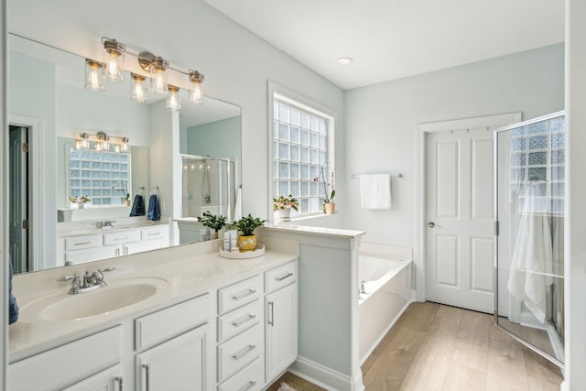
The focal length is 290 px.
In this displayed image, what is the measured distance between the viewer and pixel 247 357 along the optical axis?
5.34 feet

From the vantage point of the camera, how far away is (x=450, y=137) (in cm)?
322

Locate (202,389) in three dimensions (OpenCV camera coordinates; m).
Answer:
(-0.44, 0.94, 1.39)

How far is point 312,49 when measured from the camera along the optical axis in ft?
8.92

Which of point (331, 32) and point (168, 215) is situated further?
point (331, 32)

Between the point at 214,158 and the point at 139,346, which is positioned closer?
the point at 139,346

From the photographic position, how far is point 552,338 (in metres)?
2.19

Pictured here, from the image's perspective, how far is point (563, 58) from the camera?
103 inches

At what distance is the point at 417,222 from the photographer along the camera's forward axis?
3.35 metres

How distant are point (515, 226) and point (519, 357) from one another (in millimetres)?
1038

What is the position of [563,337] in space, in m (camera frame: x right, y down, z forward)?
(1.90, 1.00, 2.03)

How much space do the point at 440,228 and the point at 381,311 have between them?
4.43ft

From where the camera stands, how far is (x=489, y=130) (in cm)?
303

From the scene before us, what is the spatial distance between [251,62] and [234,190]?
1081mm

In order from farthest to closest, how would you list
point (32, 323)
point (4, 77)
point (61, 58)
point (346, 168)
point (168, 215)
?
point (346, 168), point (168, 215), point (61, 58), point (32, 323), point (4, 77)

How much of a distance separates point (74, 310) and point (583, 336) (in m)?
2.60

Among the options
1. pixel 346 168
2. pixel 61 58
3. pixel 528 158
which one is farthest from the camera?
pixel 346 168

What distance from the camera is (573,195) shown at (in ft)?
5.25

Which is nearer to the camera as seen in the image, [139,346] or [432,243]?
[139,346]

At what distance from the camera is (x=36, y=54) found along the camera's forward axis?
52.3 inches

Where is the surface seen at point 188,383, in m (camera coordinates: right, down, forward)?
(-0.48, 0.86, 1.32)

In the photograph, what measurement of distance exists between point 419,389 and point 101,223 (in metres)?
2.20

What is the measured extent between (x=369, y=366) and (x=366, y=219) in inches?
74.6
